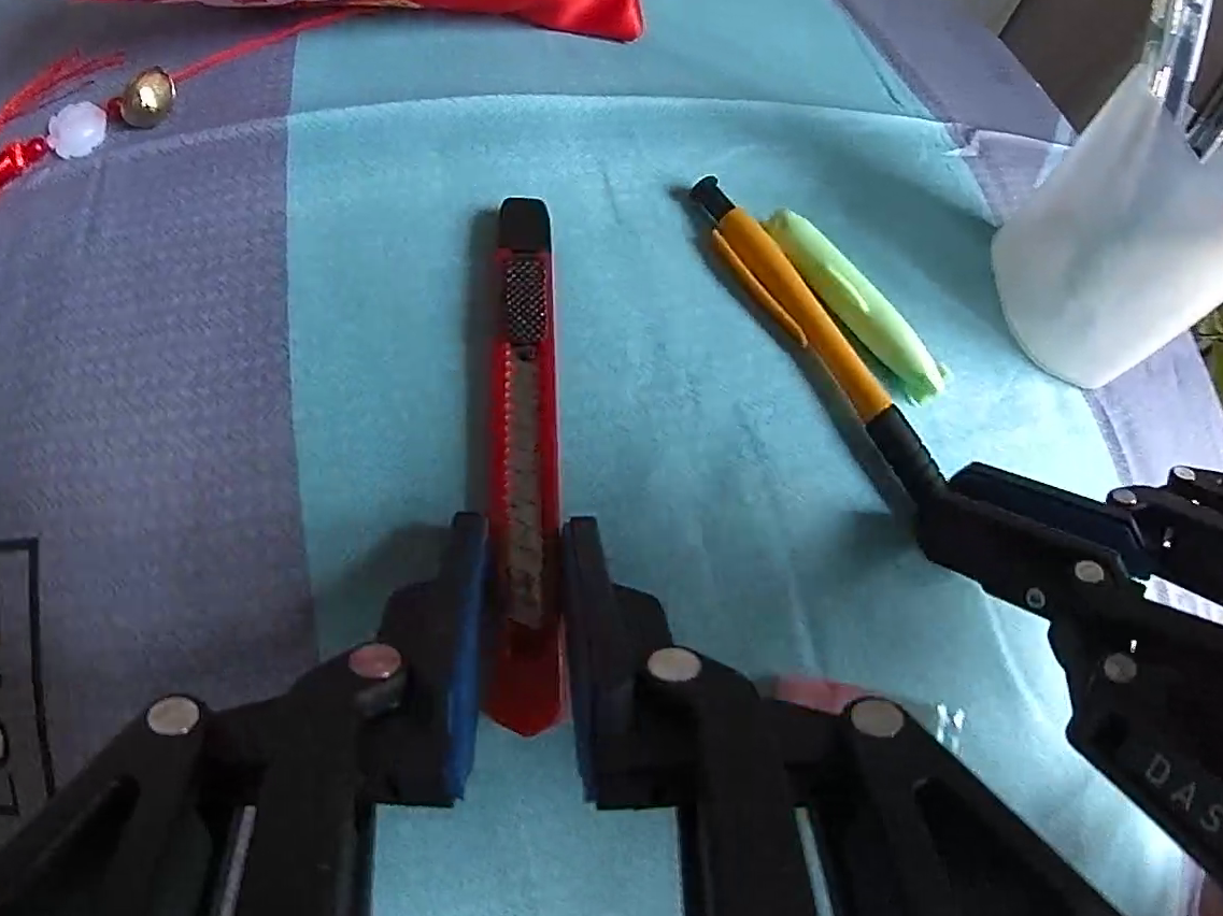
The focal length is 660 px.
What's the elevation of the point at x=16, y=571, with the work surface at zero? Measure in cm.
0.0 cm
